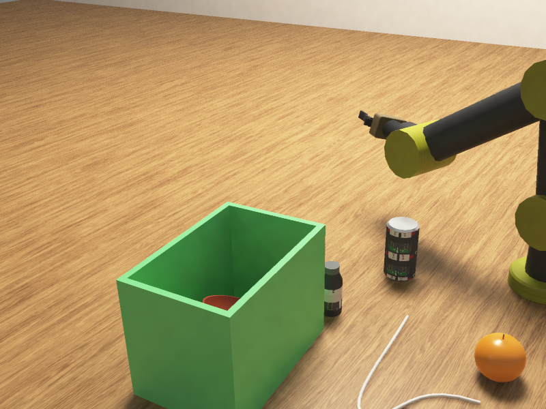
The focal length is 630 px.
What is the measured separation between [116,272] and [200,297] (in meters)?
0.318

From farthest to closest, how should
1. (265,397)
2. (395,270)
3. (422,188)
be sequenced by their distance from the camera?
(422,188), (395,270), (265,397)

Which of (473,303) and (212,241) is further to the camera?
(473,303)

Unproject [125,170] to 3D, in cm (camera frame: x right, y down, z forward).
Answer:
(-44.2, -10.4, 188.4)

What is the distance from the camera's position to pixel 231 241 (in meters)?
1.179

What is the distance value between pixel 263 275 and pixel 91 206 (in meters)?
0.682

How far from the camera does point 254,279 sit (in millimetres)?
1188

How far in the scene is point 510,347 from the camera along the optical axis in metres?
1.000

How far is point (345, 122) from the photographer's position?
2.245 meters

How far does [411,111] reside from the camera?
2.343 m

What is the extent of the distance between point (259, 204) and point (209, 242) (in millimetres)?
549

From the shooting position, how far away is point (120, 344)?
3.734 feet

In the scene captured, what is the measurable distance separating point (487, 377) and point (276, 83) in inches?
75.48

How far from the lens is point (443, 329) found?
1158mm

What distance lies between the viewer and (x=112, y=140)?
2126mm

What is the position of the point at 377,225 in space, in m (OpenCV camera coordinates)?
(0.256, 0.051, 1.533)
